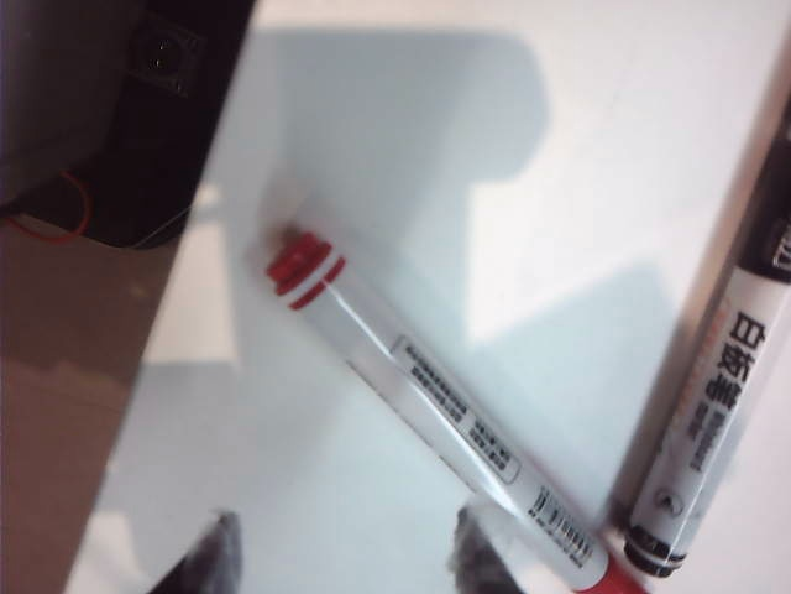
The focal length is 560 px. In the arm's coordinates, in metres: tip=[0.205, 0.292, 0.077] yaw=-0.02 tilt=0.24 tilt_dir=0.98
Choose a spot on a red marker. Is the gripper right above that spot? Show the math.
Red marker: pixel (420, 396)
Spot straight below the gripper: (345, 377)
Offset right in the picture ≈ 0.017 m
Offset up in the picture ≈ 0.004 m
Picture right, in the arm's axes = (cos(yaw), sin(yaw)) = (cos(-0.02), sin(-0.02)) = (1.000, -0.020)
Picture up, in the arm's axes = (-sin(yaw), cos(yaw)) = (0.020, 1.000)
Move = offset right · picture right + offset up · picture up = 0.017 · (1.000, -0.020) + 0.004 · (0.020, 1.000) = (0.017, 0.004) m
Goal = tip + move = (0.205, 0.292) + (0.017, 0.004) = (0.222, 0.296) m
Length of the move = √(0.017² + 0.004²) = 0.017 m
Lined up (within 0.02 m)? 0.017 < 0.02, so yes
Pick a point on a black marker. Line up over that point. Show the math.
Black marker: pixel (717, 410)
Spot straight below the gripper: (345, 377)
Offset right in the picture ≈ 0.087 m
Offset up in the picture ≈ -0.002 m
Picture right, in the arm's axes = (cos(yaw), sin(yaw)) = (cos(-0.02), sin(-0.02)) = (1.000, -0.020)
Picture up, in the arm's axes = (-sin(yaw), cos(yaw)) = (0.020, 1.000)
Move = offset right · picture right + offset up · picture up = 0.087 · (1.000, -0.020) + (-0.002) · (0.020, 1.000) = (0.087, -0.004) m
Goal = tip + move = (0.205, 0.292) + (0.087, -0.004) = (0.292, 0.288) m
Length of the move = √(0.087² + (-0.004)²) = 0.087 m
Lined up before moving (within 0.02 m)? 0.087 ≥ 0.02, so no
